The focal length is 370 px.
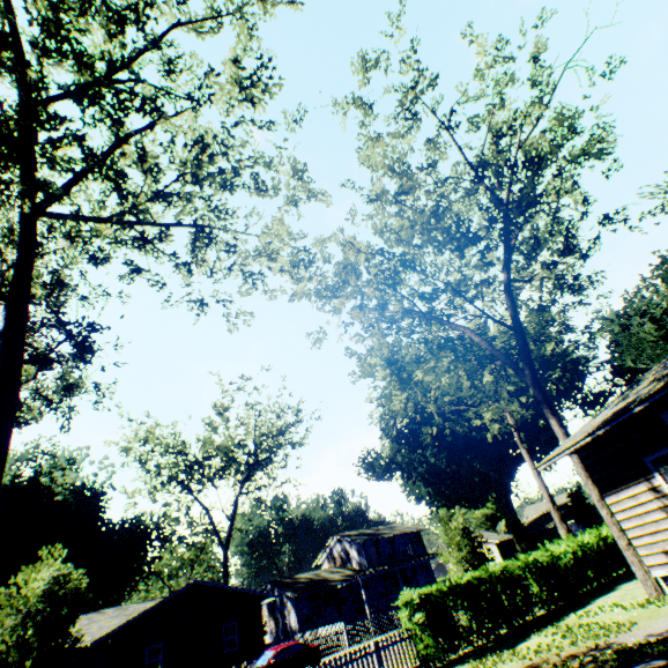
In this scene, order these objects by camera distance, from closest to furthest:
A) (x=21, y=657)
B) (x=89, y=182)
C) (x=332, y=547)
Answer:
(x=89, y=182)
(x=21, y=657)
(x=332, y=547)

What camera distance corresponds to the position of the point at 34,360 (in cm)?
1093

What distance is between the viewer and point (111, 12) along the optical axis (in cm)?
1033

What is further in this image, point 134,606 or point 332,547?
point 332,547

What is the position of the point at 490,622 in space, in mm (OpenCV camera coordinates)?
(6122, 11214, 14337)

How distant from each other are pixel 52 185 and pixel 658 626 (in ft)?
61.8

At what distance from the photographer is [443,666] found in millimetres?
12698

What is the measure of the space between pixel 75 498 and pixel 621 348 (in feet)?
218

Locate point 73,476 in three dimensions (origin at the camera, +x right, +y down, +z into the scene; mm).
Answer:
(-29554, 16195, 42891)

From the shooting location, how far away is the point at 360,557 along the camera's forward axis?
45067 mm

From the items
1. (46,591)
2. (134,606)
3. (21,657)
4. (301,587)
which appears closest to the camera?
(21,657)

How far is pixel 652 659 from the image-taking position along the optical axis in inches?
298

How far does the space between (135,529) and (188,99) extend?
4605 cm

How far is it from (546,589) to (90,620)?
29684 millimetres

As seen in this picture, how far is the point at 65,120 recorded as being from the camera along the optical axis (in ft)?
36.5

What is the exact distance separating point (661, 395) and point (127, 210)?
1416cm

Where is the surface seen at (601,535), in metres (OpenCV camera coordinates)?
(15.03, 11.29, 20.46)

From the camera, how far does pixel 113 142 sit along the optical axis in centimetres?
1201

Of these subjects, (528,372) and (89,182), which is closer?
(89,182)

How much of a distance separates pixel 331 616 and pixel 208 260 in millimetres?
39649

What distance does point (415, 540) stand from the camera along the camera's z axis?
49356 millimetres

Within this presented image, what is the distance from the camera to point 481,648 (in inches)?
529

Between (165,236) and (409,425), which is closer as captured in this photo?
(165,236)
